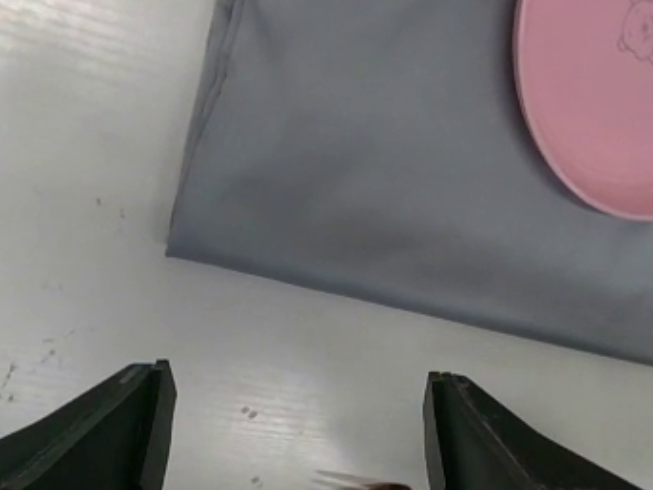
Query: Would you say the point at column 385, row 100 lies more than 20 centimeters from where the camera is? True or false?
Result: true
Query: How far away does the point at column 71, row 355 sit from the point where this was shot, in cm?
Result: 34.4 centimeters
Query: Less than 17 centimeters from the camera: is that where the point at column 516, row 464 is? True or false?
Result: true
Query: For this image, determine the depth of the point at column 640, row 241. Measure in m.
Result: 0.446 meters
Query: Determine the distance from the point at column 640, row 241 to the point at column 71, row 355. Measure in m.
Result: 0.327 meters
